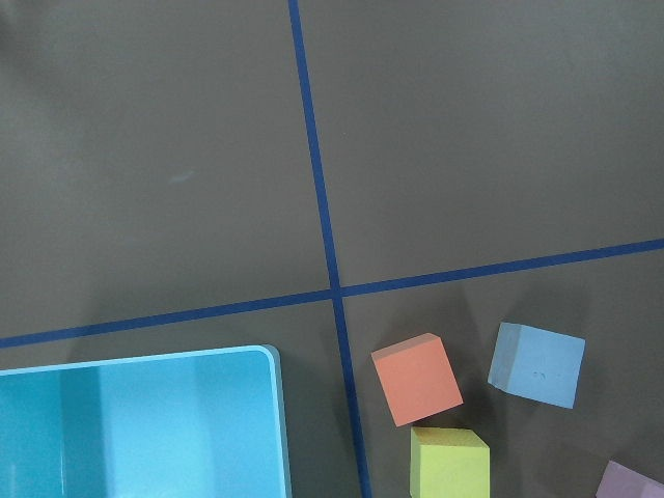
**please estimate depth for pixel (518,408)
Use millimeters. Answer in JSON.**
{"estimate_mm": 475}

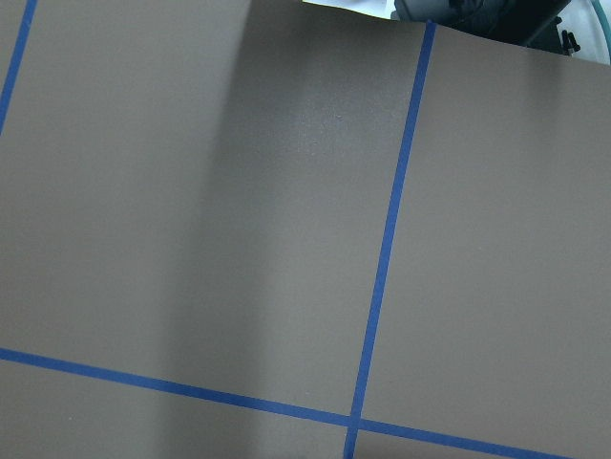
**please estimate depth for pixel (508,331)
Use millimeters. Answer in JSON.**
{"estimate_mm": 433}

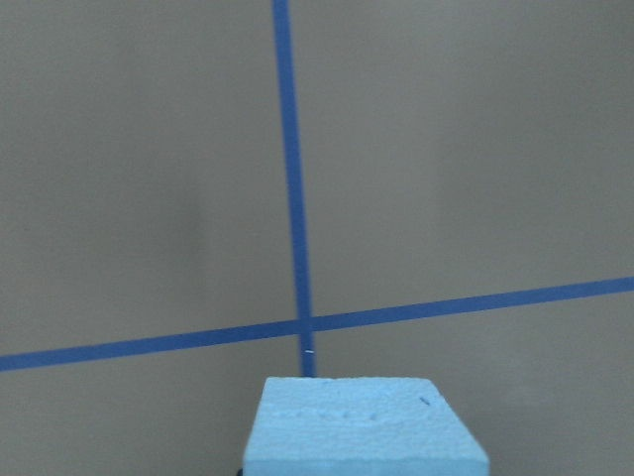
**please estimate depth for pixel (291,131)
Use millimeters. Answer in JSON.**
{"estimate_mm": 280}

